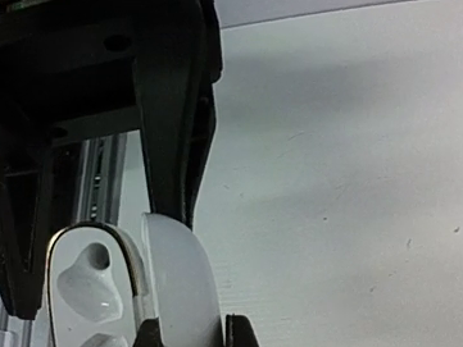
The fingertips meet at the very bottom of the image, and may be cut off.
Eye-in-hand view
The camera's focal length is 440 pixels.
- Where is the white charging case seen at 108,284 relative to my fingertips, in my own frame (metres)?
= left by 0.022, up by 0.004, forward by 0.014
